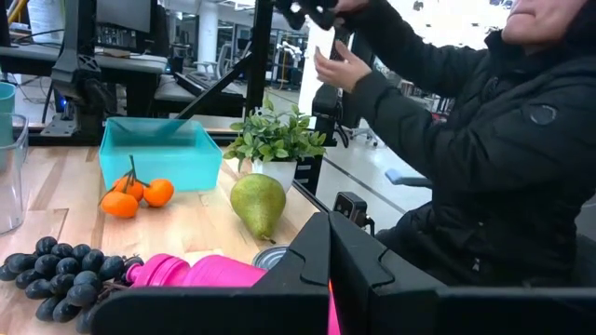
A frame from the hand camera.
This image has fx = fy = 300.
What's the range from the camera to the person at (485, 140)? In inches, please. Around 17.9 inches
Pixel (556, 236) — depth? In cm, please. Around 48.7 centimeters
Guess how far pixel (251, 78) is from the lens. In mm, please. Around 741 millimeters
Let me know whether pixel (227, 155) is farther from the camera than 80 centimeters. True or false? False
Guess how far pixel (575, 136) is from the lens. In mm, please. Around 407 millimeters
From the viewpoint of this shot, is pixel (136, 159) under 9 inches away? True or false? False
